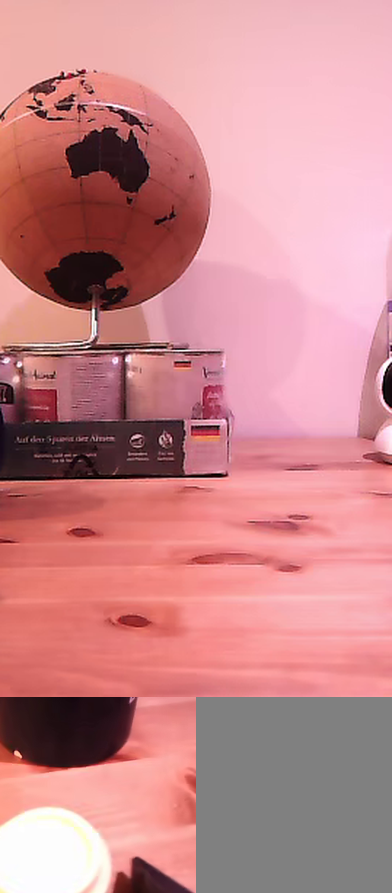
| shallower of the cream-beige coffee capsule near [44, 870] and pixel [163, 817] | the cream-beige coffee capsule near [44, 870] |
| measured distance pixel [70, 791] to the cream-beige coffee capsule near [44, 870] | 3 inches |
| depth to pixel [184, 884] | 6 inches |
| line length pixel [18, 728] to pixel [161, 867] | 4 inches |
